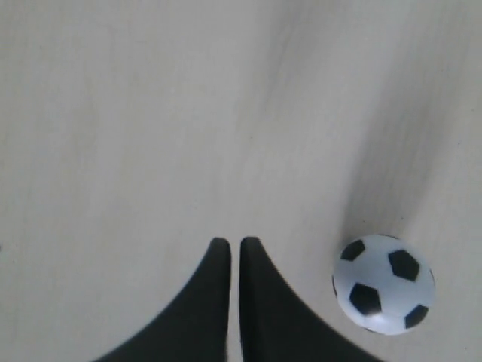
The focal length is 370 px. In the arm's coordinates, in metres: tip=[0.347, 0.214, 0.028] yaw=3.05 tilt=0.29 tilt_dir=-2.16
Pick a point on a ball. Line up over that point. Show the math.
Ball: at (384, 282)
Where the gripper would land: (226, 236)
Error right in the image ≈ 0.049 m
Error up in the image ≈ -0.007 m
Image right, in the arm's axes = (cos(yaw), sin(yaw)) = (cos(3.05), sin(3.05)) = (-0.996, 0.091)
Image up, in the arm's axes = (-sin(yaw), cos(yaw)) = (-0.091, -0.996)
Move = error right × image right + error up × image up = 0.049 × (-0.996, 0.091) + (-0.007) × (-0.091, -0.996) = (-0.048, 0.011) m
New position = tip + move = (0.347, 0.214) + (-0.048, 0.011) = (0.299, 0.225) m
Distance to move = √((-0.048)² + 0.011²) = 0.049 m
Lined up before moving (within 0.02 m)? 0.049 ≥ 0.02, so no
